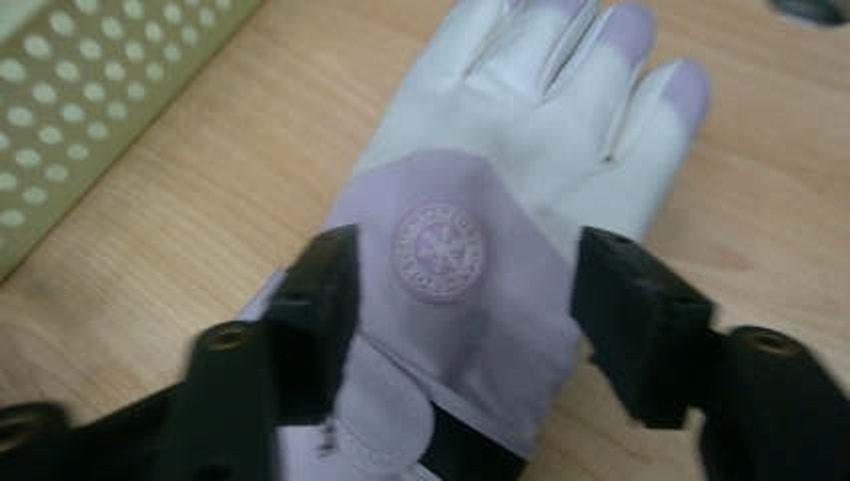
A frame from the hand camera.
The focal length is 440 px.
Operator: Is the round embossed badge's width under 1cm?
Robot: No
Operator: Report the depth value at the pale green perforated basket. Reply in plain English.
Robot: Somewhere near 21.8cm.
